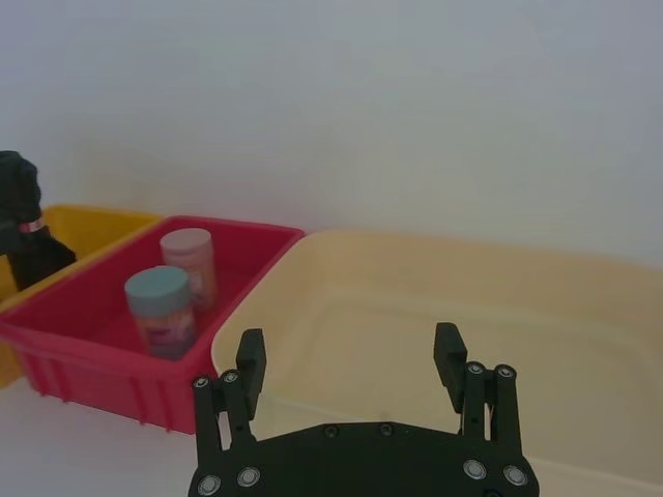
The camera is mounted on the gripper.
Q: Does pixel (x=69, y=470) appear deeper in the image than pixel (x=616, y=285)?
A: Nope
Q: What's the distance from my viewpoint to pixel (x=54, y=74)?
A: Estimated at 19.3 inches.
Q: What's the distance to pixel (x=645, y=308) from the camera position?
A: 14.8 inches or so.
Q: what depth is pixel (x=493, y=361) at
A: Estimated at 14.5 inches.
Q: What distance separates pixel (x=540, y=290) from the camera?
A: 16.2 inches.
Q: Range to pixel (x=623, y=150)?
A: About 13.9 inches.
